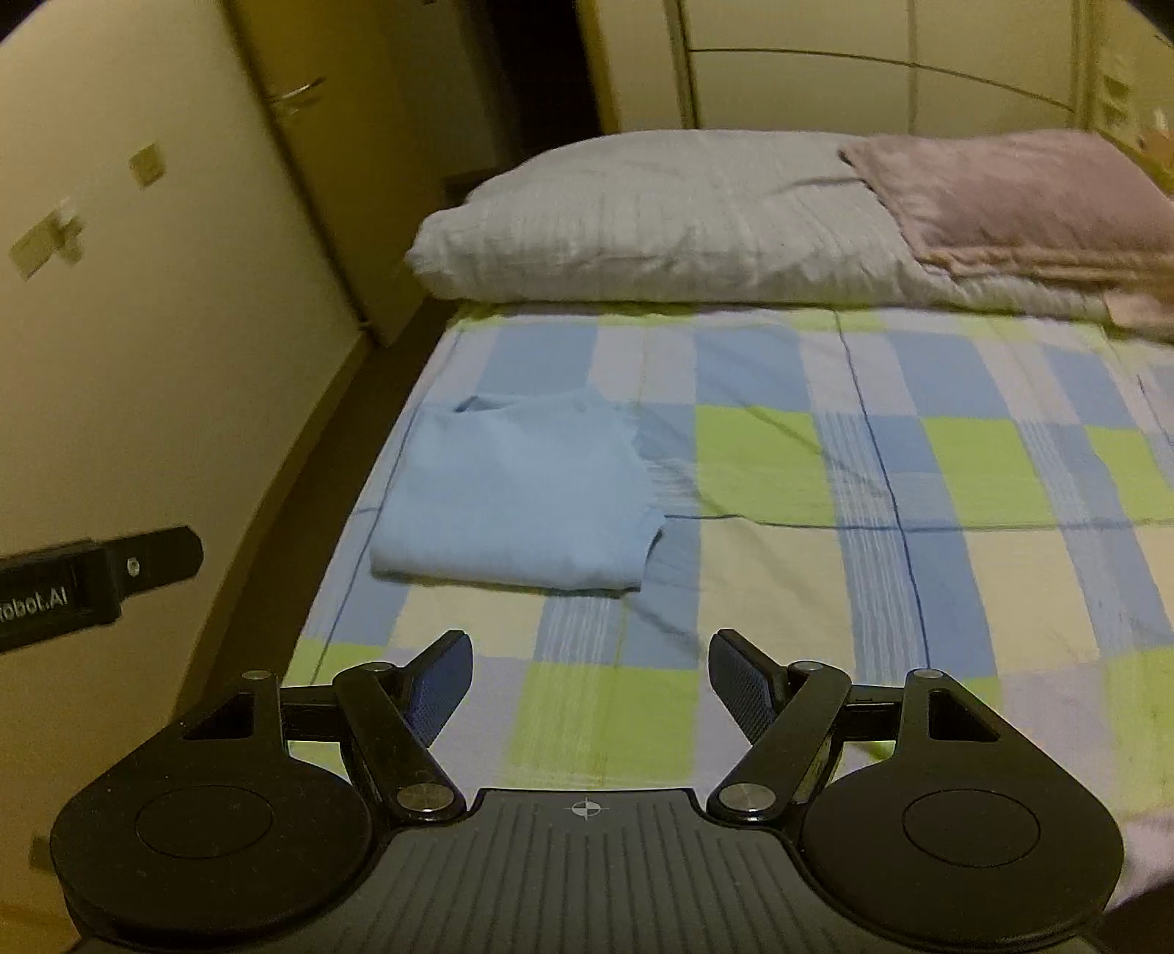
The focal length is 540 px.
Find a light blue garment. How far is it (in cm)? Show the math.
Position in the image: (519, 492)
Opposite edges: (395, 473), (654, 497)
Span in pixels = sqrt((654 - 395)^2 + (497 - 473)^2) = 260 px
True span: about 28.1 cm
Distance from the camera = focal length * true span / span in pixels = 540 * 28.1 / 260 = 58.4 cm
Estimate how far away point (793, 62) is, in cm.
145.3
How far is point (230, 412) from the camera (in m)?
1.23
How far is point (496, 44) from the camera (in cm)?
241.0
